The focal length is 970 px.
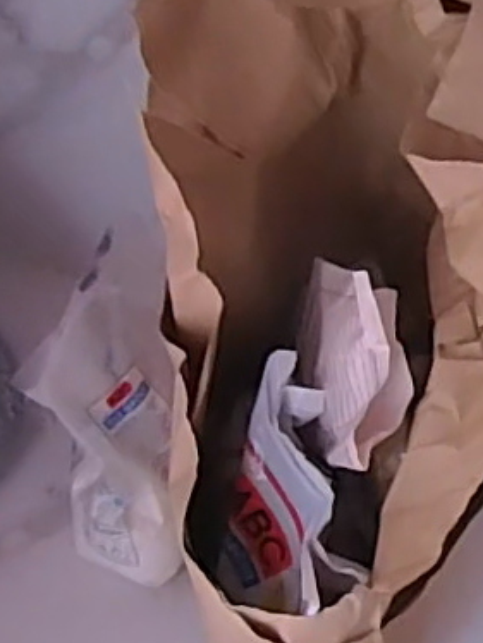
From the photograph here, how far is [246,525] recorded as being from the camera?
55.5 cm

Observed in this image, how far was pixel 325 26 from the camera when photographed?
1.771 feet

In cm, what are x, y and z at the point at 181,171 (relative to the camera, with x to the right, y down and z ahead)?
(-2.8, -6.9, 48.8)

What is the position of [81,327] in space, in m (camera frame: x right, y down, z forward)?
(-0.096, 0.006, 0.607)

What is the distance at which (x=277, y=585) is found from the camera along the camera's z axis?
1.784ft

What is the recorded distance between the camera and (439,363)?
483 mm

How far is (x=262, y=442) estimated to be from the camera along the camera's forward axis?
0.541m

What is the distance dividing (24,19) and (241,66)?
26.2cm

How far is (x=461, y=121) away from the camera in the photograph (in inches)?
18.25

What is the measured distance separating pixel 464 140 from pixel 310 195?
0.513 feet

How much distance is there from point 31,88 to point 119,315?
228mm

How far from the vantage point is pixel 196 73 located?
528 millimetres

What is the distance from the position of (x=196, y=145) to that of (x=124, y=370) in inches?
6.58

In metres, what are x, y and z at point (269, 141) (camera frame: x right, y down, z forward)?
(0.016, -0.093, 0.544)

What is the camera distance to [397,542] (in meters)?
0.498

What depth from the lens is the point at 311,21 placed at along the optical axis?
538 millimetres
